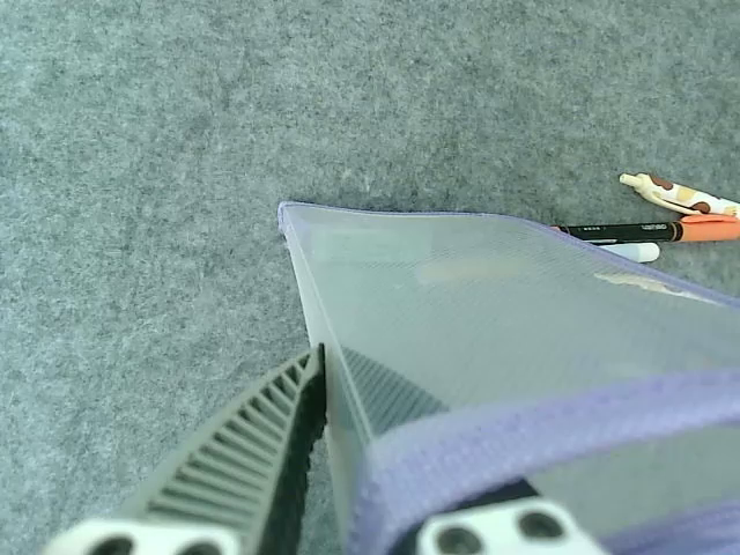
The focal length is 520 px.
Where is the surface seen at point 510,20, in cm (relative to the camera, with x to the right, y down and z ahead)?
(6.9, -12.3, 25.2)

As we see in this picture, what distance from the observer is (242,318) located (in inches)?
9.14

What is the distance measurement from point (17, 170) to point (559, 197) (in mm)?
244

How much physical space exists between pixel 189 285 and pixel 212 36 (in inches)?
4.35

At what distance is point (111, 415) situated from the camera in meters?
0.223

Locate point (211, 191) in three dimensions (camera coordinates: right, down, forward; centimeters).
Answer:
(-6.9, -3.8, 23.2)

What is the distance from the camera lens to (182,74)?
0.230 m

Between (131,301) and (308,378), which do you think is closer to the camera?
(308,378)

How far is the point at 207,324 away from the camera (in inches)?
9.05

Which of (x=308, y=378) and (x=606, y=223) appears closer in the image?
(x=308, y=378)

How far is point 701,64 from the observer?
271mm

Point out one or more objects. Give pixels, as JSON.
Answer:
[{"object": "purple-trimmed pouch", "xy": [486, 311]}]

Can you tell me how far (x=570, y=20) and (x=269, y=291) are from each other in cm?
19.6

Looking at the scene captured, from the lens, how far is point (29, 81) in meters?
0.221

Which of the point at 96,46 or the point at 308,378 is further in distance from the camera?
the point at 96,46

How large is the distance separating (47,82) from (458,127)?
18.2cm

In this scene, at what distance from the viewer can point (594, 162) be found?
26.0 cm

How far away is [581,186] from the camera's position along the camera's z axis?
0.260 meters
